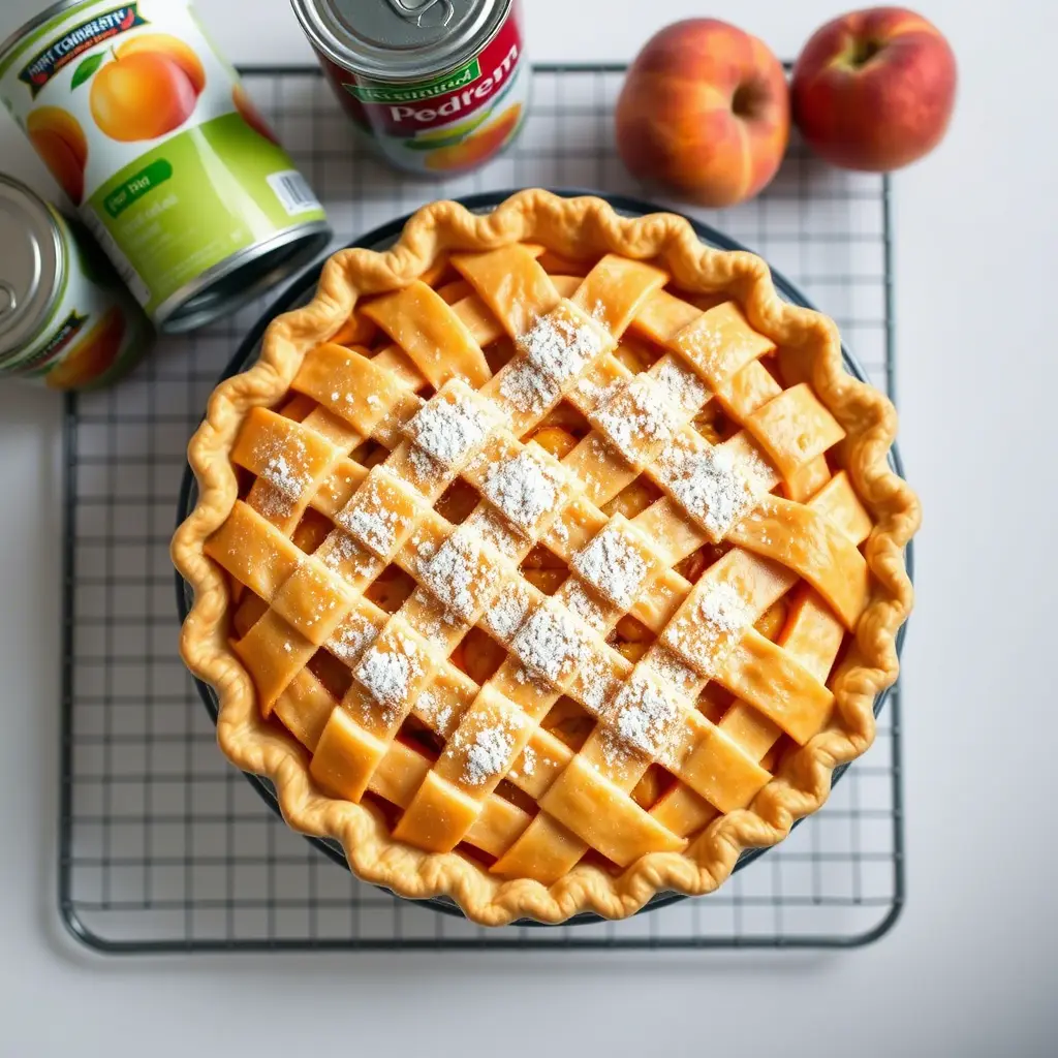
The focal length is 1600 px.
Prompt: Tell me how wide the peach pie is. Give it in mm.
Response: 246 millimetres

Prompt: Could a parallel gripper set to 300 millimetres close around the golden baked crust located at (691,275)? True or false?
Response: true

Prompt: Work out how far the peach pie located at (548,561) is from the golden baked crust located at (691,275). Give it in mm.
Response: 112 millimetres

